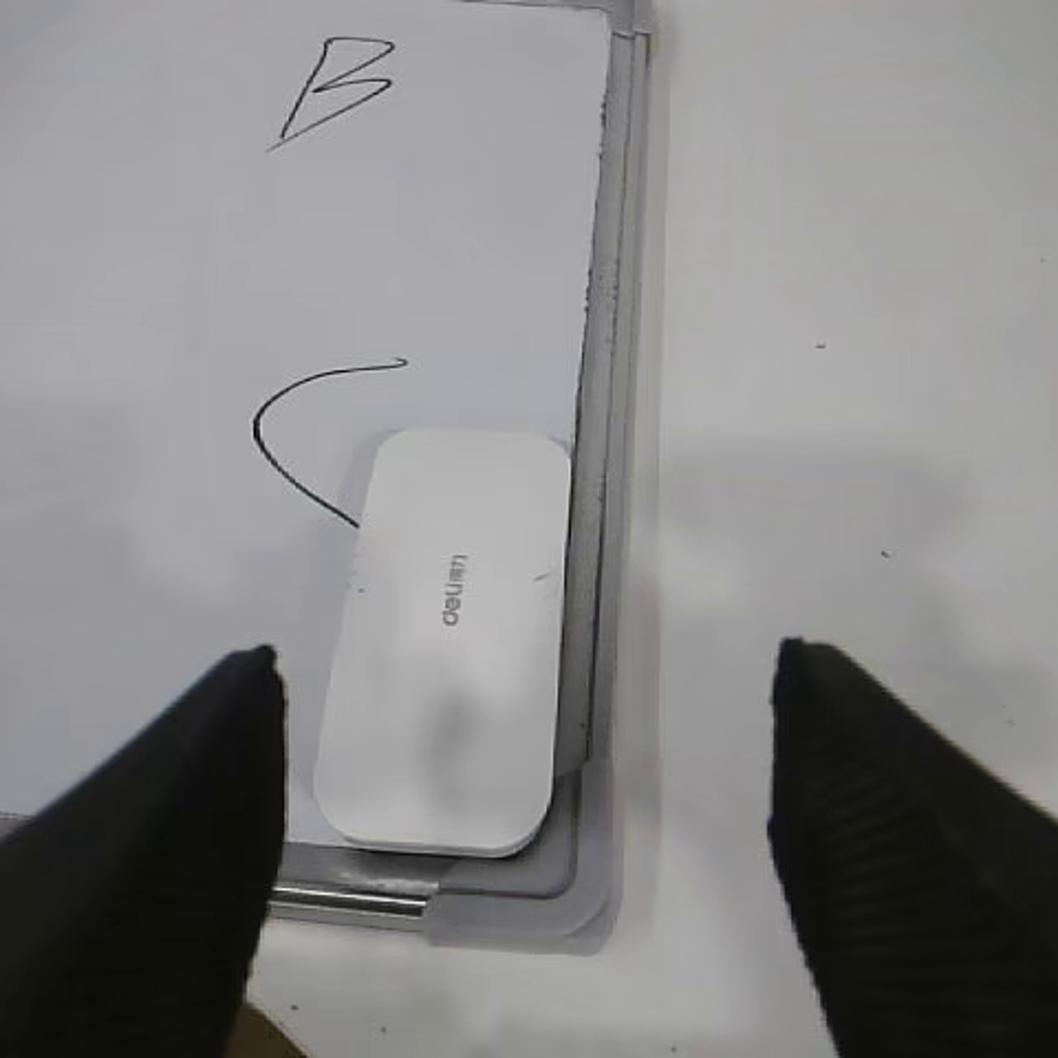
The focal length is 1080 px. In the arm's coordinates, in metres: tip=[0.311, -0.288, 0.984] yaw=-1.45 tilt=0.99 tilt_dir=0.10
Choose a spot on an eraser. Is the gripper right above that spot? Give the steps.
Eraser: pixel (446, 640)
Spot straight below the gripper: (494, 981)
Error right in the picture: about -0.014 m
Error up in the picture: about 0.079 m
Picture right, in the arm's axes = (cos(yaw), sin(yaw)) = (cos(-1.45), sin(-1.45)) = (0.121, -0.993)
Picture up, in the arm's axes = (-sin(yaw), cos(yaw)) = (0.993, 0.121)
Move = error right * picture right + error up * picture up = -0.014 * (0.121, -0.993) + 0.079 * (0.993, 0.121) = (0.077, 0.023) m
New position = tip + move = (0.311, -0.288) + (0.077, 0.023) = (0.388, -0.265) m
Distance to move = sqrt(0.077^2 + 0.023^2) = 0.080 m
Lined up (within 0.02 m)? 0.080 >= 0.02, so no
